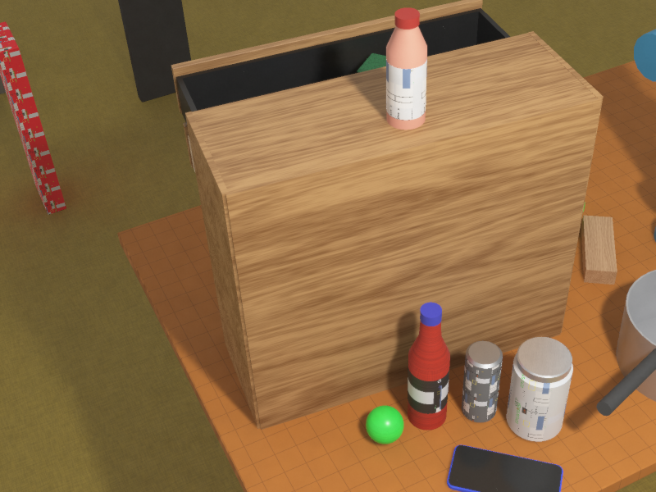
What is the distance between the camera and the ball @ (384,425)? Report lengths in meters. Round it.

1.4 metres.

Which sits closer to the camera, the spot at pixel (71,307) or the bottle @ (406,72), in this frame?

The bottle @ (406,72).

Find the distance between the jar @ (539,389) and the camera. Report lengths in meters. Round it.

1.3 metres.

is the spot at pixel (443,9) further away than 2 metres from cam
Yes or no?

No.

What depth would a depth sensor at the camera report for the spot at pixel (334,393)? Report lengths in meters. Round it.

1.5 metres.

